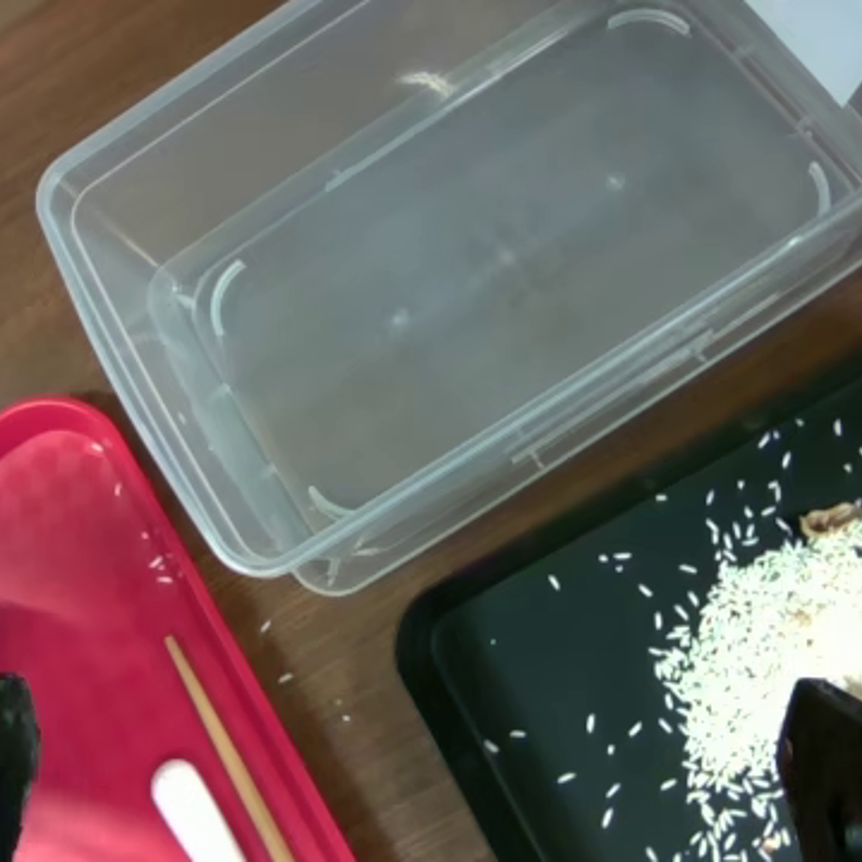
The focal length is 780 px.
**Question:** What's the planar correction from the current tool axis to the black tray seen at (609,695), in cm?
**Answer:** To center the black tray seen at (609,695) on the tool axis, the gripper moves 8.2 cm right and 16.0 cm down.

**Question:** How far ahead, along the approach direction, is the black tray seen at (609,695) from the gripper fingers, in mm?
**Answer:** 172 mm.

